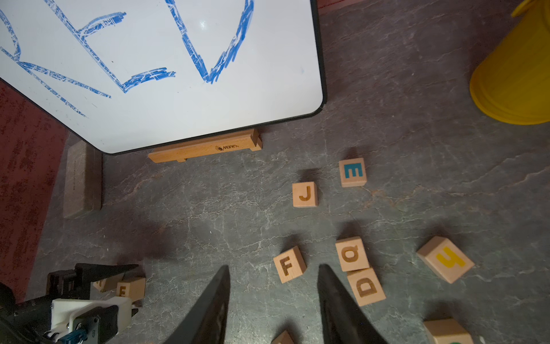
Query: Going to the lettered cube at [351, 254] and then back again, does the gripper move leftward first, in the camera's view?
Result: no
Query: If someone wants the gripper to touch the lettered cube at [351, 254], which way, left or right, should they move it in the camera's view?
Result: right
Query: With sorted(objs, key=lambda o: -o.x), would the whiteboard at [178, 113] appear after or before a detection at the image's centre column?
Result: after
